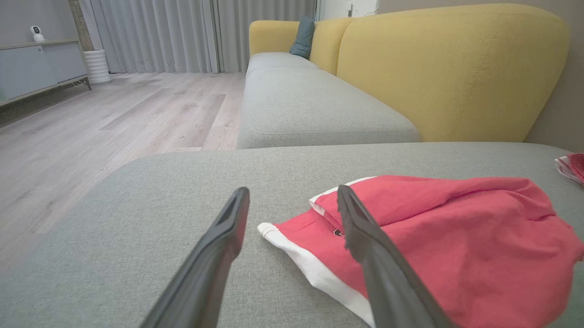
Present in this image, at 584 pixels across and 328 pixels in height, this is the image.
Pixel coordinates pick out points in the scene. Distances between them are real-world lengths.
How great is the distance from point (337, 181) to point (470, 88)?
53.3cm

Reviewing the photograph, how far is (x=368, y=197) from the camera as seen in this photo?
0.787 feet

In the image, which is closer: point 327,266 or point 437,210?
point 327,266

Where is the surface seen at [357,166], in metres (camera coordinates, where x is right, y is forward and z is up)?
(0.111, 0.382, 0.014)

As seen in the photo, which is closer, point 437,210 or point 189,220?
point 437,210

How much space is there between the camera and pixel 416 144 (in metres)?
0.492

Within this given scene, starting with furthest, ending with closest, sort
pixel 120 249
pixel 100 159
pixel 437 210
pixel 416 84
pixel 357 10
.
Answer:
pixel 357 10 → pixel 100 159 → pixel 416 84 → pixel 120 249 → pixel 437 210

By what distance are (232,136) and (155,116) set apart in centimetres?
74.1

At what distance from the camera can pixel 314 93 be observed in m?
0.855

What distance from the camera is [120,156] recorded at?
1.152m

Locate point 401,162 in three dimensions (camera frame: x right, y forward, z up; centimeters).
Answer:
(19.5, 39.5, 2.1)

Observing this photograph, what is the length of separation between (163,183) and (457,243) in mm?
375

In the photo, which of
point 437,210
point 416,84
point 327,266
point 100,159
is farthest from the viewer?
point 100,159

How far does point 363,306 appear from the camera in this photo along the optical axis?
7.35 inches

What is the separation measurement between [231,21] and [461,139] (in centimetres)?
349.7

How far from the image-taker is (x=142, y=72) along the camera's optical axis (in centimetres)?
326.4

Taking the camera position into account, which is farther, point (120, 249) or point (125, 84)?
point (125, 84)

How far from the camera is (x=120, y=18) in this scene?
2.869 m

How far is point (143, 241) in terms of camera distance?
245 mm

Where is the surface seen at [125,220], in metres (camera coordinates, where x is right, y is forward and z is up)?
(-0.210, 0.275, -0.058)

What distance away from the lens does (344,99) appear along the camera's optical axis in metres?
0.811

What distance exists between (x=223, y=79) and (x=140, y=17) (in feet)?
4.779

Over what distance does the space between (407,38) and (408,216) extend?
0.849 meters
